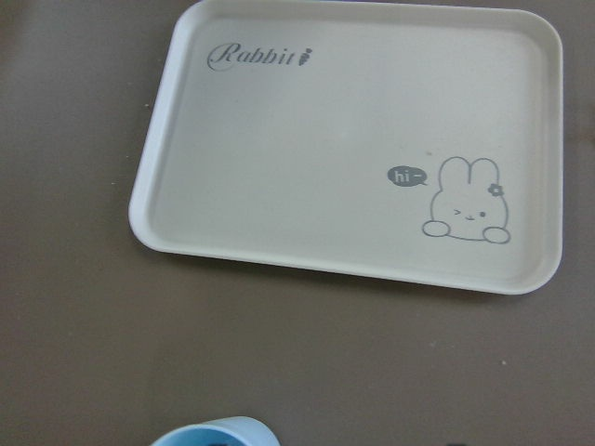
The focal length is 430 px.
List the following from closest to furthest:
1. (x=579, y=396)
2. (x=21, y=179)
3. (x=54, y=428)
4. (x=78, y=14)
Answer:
(x=579, y=396) → (x=54, y=428) → (x=21, y=179) → (x=78, y=14)

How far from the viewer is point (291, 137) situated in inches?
13.08

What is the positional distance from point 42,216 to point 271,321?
200mm

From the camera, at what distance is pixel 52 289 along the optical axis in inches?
12.69

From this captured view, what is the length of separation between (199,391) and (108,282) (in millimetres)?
105

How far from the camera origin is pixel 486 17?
0.338 meters

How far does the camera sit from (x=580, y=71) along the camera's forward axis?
323mm

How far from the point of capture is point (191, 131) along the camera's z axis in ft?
1.119

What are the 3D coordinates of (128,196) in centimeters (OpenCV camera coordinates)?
(-13.2, -2.0, 33.5)

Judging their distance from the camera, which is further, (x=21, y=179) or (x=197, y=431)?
(x=21, y=179)

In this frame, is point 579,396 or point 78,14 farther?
point 78,14

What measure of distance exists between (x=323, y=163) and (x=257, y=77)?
0.092 m

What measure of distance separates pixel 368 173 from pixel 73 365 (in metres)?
0.255

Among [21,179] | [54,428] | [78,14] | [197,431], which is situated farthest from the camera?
[78,14]

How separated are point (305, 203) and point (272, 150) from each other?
1.96 inches

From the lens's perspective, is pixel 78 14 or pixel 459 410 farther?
pixel 78 14

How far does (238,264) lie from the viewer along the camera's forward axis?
31.4 centimetres

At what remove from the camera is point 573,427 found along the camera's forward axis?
0.880 ft

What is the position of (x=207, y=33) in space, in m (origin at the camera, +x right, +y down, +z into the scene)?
(-0.076, -0.158, 0.362)

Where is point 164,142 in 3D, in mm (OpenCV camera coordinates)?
(-107, -63, 341)

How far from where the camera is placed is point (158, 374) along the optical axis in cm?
30.0

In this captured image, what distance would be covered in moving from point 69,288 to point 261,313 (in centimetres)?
14.7

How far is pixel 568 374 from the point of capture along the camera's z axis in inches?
10.85
